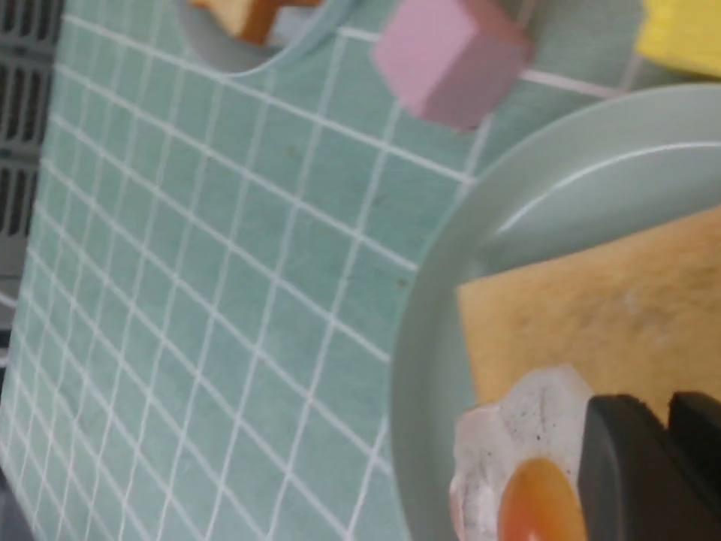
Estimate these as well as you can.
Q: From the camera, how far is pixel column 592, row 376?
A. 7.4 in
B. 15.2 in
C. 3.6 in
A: A
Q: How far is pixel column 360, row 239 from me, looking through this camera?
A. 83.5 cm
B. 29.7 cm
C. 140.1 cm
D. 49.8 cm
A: B
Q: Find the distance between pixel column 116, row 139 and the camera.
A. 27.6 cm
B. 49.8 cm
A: B
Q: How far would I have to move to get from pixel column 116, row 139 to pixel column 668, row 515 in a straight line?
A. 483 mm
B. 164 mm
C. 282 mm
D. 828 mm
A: A
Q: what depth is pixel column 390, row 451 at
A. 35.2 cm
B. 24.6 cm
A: B
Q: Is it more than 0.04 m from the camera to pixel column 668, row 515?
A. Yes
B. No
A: A
